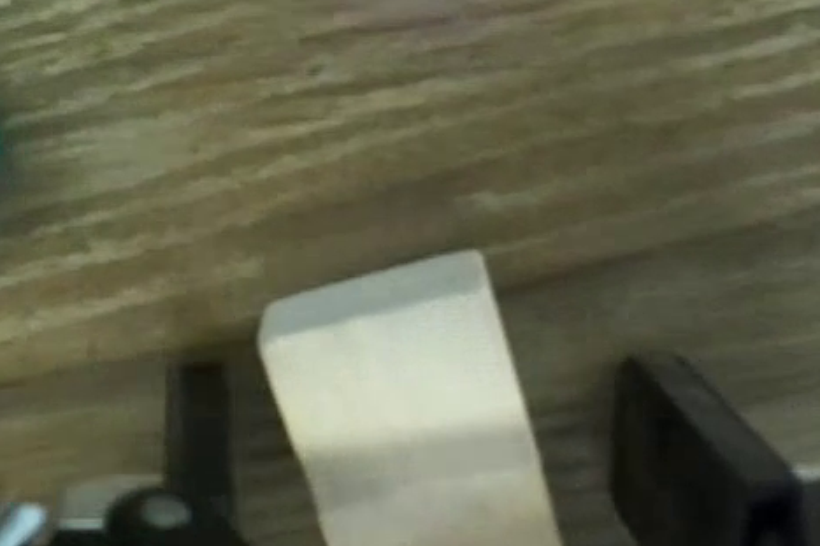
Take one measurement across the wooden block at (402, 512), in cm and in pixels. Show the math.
Actual span ≈ 2.8 cm
Edges: (322, 535), (544, 472)
Apparent span = sqrt((544 - 322)^2 + (535 - 472)^2) = 231 px
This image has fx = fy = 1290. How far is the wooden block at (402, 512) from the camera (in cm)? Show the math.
Depth = focal length * actual span / apparent span = 1290 * 2.8 / 231 = 15.6 cm
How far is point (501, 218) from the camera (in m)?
0.163
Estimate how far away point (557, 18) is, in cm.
15.5
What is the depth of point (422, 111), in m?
0.159
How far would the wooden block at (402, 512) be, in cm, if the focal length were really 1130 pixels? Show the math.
Depth = focal length * actual span / apparent span = 1130 * 2.8 / 231 = 13.7 cm
